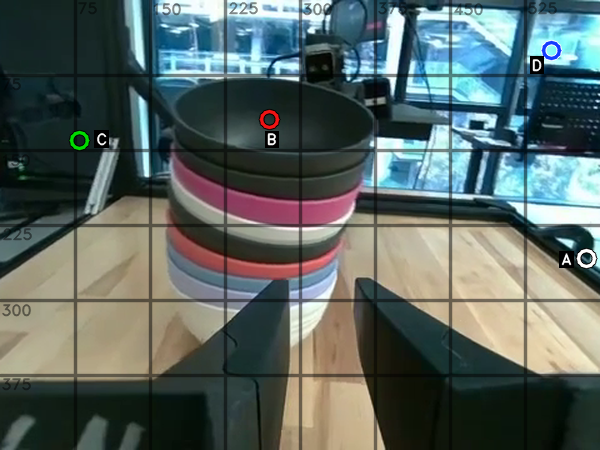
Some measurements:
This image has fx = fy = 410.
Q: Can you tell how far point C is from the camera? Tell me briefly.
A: 80.5 centimetres or so.
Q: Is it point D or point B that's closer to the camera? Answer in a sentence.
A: The closer one is point B.
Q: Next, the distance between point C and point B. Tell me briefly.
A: Straight line: 61.7 centimetres.
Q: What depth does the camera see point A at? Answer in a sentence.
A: It's roughly 64.3 centimetres from the lens.
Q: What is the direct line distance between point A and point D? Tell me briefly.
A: Roughly 398.1 centimetres.
